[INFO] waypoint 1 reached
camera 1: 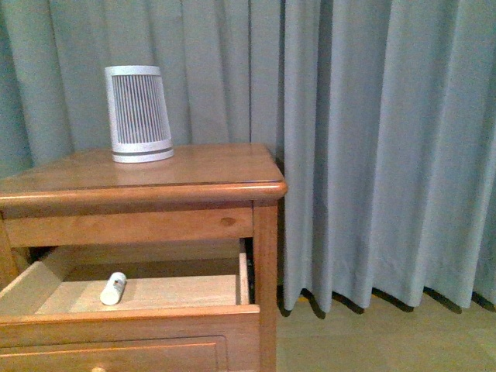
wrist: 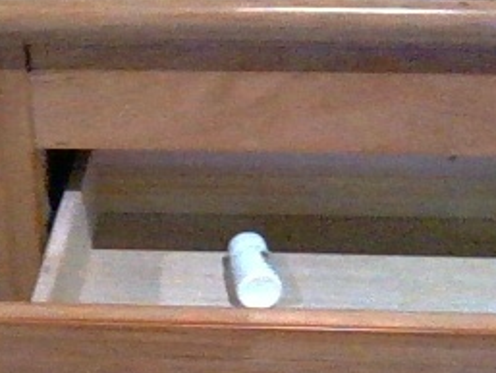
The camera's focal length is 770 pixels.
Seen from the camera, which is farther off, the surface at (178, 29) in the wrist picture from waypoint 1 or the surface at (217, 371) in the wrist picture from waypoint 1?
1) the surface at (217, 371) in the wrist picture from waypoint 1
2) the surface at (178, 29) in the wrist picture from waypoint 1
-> 2) the surface at (178, 29) in the wrist picture from waypoint 1
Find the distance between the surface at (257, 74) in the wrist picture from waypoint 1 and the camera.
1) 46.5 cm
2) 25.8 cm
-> 1) 46.5 cm
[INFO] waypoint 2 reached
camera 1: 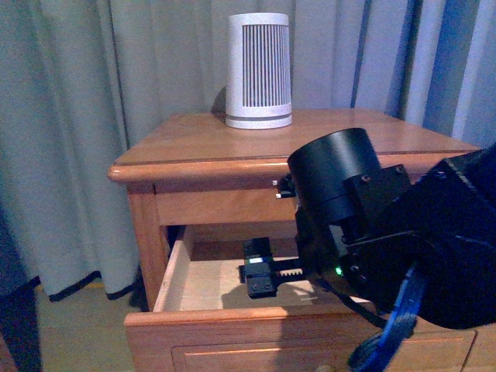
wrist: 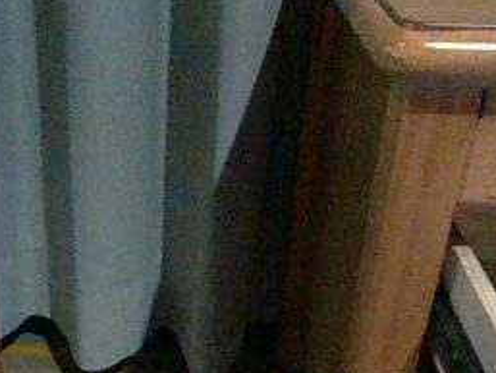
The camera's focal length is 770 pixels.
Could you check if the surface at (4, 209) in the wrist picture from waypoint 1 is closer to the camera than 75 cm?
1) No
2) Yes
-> 2) Yes
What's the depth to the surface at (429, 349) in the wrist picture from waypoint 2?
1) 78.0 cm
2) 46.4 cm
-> 2) 46.4 cm
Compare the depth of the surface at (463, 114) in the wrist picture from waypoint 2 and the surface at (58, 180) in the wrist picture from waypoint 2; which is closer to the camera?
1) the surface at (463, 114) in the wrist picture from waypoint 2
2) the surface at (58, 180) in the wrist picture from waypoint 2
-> 1) the surface at (463, 114) in the wrist picture from waypoint 2
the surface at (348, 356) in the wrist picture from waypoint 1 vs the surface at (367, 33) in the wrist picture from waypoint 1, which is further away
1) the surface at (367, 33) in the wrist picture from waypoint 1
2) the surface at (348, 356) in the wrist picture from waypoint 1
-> 1) the surface at (367, 33) in the wrist picture from waypoint 1
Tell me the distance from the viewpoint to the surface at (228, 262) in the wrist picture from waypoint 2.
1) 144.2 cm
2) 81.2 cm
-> 2) 81.2 cm
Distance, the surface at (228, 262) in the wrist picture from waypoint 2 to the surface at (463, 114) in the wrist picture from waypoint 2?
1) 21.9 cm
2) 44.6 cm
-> 2) 44.6 cm
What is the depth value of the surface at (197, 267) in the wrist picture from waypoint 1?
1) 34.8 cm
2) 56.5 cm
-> 2) 56.5 cm
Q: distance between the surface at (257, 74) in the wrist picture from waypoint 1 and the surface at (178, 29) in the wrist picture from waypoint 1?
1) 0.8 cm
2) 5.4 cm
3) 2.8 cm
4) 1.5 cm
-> 2) 5.4 cm
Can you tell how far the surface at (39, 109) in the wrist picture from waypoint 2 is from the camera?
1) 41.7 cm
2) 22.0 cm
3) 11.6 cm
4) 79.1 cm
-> 4) 79.1 cm
